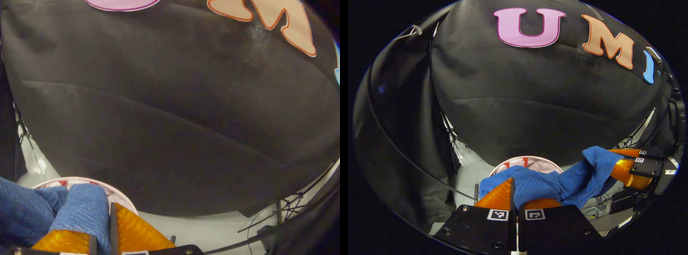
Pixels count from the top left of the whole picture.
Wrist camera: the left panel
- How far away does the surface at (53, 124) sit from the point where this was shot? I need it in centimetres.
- It's 52.1 centimetres away.
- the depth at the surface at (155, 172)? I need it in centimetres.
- 59.2 centimetres from the camera.
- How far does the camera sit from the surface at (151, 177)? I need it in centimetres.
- Approximately 60.7 centimetres.
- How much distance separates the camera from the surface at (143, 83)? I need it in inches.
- About 17.3 inches.
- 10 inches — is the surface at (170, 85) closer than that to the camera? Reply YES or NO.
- NO.
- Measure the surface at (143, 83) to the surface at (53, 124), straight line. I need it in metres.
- Looks like 0.377 metres.
